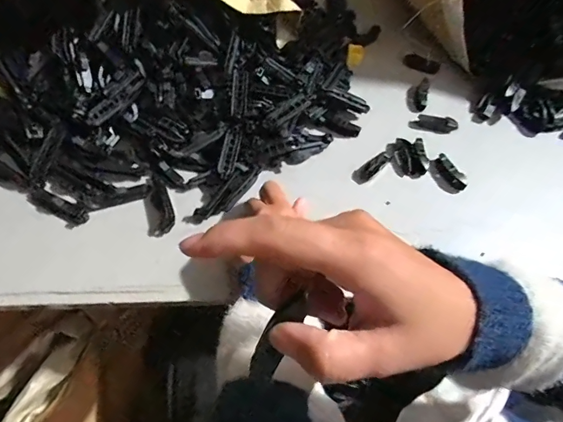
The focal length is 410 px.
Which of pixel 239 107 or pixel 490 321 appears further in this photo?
pixel 239 107

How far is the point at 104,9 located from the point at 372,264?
46.3cm

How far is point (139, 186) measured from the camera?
1.513ft

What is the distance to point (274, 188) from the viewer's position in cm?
41.9

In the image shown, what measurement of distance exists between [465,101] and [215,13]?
360mm

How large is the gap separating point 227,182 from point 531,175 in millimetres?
419

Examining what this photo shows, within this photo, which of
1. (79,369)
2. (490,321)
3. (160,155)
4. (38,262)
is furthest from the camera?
(79,369)

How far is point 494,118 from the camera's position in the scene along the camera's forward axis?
1.844ft

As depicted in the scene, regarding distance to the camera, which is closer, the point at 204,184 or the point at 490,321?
the point at 490,321

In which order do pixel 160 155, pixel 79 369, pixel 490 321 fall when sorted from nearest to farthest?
pixel 490 321, pixel 160 155, pixel 79 369

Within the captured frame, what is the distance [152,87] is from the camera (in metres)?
0.500

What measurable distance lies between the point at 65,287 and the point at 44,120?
20.2cm

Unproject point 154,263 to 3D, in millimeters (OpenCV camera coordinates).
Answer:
(-133, 55, 423)

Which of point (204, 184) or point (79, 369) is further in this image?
point (79, 369)

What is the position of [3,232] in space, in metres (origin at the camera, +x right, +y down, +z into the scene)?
(-0.296, 0.023, 0.426)

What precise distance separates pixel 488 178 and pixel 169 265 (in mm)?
443

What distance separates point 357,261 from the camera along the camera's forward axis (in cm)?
16.7

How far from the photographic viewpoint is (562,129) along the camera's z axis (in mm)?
565

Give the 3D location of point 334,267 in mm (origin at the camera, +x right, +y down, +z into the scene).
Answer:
(21, 23, 167)

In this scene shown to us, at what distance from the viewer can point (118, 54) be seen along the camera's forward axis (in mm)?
481

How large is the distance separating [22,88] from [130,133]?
140 millimetres

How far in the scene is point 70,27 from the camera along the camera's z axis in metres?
0.473

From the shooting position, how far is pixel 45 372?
493 mm
